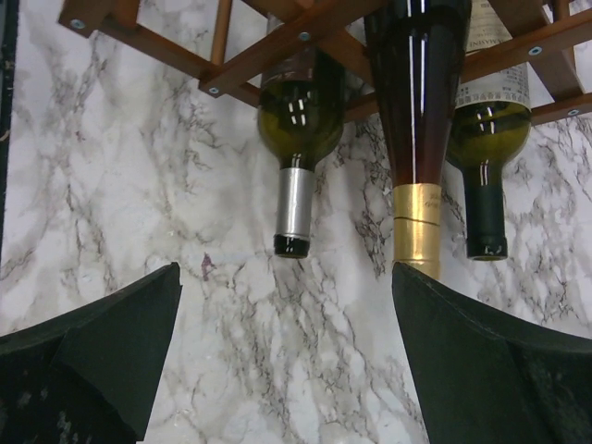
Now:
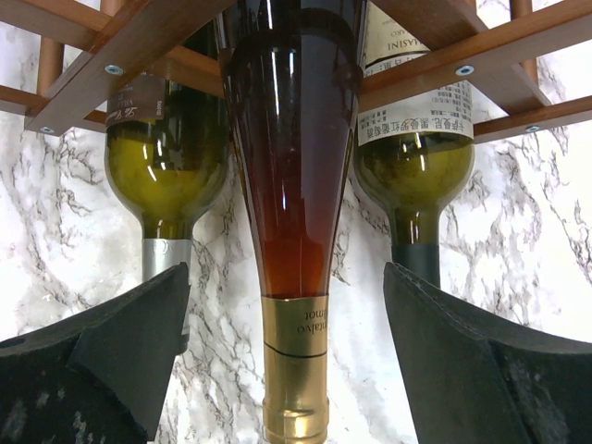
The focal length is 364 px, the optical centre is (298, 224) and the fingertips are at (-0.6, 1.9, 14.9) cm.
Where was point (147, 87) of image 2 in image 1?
[302, 59]
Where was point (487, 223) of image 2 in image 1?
[530, 199]
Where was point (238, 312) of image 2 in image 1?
[325, 255]
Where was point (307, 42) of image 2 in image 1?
[435, 30]
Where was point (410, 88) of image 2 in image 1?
[491, 66]
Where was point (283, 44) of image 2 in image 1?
[418, 31]
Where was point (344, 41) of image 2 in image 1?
[457, 31]
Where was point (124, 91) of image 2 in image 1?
[286, 61]
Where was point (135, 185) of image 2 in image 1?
[280, 130]
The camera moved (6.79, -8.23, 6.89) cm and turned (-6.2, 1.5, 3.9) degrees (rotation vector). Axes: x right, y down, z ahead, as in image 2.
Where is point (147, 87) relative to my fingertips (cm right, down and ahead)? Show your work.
In image 1: (302, 59)
Lens distortion: small
Without the rotation = (302, 59) rotated by (6.2, -1.5, -3.9) degrees = (279, 9)
Shift in x = 279 - 147 = 132 px
Pixels from centre = 279 - 298 = -19 px
Depth = (focal length * move right - pixels from centre * move ahead) / shift = (364 * 6.79 - (-19) * 6.89) / 132 = (2471.56 - (-130.91)) / 132 = 2602.47 / 132 = 19.7 cm
Right of the camera ~ -8.3 cm
Down from the camera ~ -7.5 cm
From the fingertips = (right, down, depth) - fingertips = (-8.3, -7.5, 19.7) - (-0.6, 1.9, 14.9) = (-7.7, -9.4, 4.8) cm
Would the fingertips close on that exact spot? no
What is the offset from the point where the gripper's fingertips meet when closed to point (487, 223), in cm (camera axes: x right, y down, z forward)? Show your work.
In image 1: (530, 199)
Lens distortion: small
Without the rotation = (530, 199) rotated by (6.2, -1.5, -3.9) degrees = (517, 144)
Shift in y = 144 - 223 = -79 px
Pixels from centre = 144 - 224 = -80 px
Depth = (focal length * move down - pixels from centre * move ahead) / shift = (364 * (-8.23) - (-80) * 6.89) / (-79) = (-2995.72 - (-551.2)) / (-79) = -2444.52 / (-79) = 30.9 cm
Right of the camera ~ 16.2 cm
Down from the camera ~ -0.1 cm
From the fingertips = (right, down, depth) - fingertips = (16.2, -0.1, 30.9) - (-0.6, 1.9, 14.9) = (16.8, -2.0, 16.0) cm
Would the fingertips close on that exact spot? no
